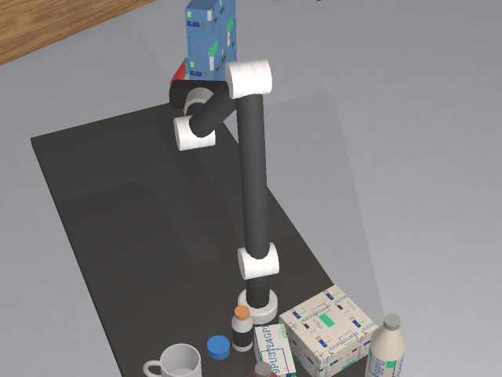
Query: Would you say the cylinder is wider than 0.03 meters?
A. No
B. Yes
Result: B
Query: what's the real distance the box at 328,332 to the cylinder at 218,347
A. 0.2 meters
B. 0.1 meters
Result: A
